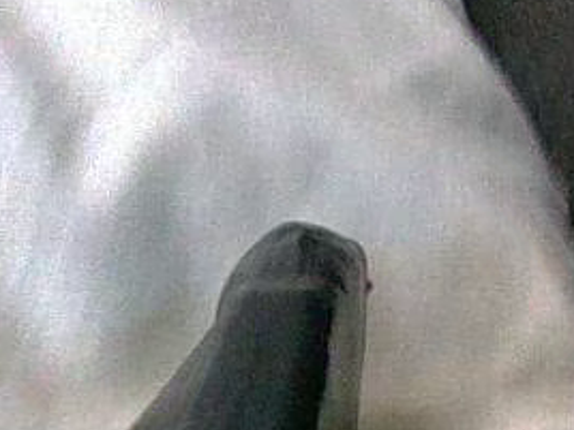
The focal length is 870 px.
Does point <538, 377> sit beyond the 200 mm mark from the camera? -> No
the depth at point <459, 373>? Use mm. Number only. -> 124
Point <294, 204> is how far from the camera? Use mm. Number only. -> 130
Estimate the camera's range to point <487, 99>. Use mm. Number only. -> 179
